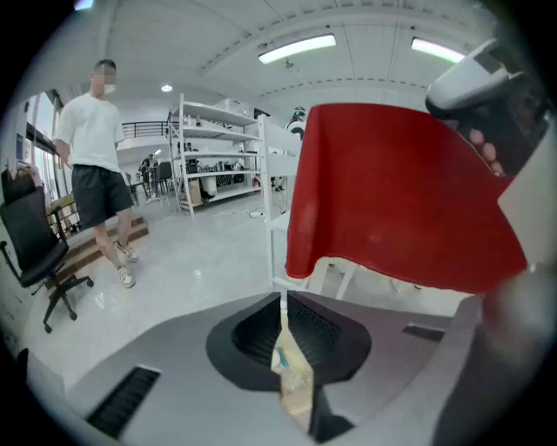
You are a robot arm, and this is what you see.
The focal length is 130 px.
What distance is pixel 365,166 from the camera at?
A) 45.8 centimeters
B) 21.8 centimeters

B) 21.8 centimeters

How much distance separates the camera from pixel 240,287?
A) 43.3 centimeters
B) 76.6 centimeters
C) 135.5 centimeters

B) 76.6 centimeters

How far from the camera would you say pixel 258,277 is?
A) 134.9 centimeters
B) 85.6 centimeters

B) 85.6 centimeters

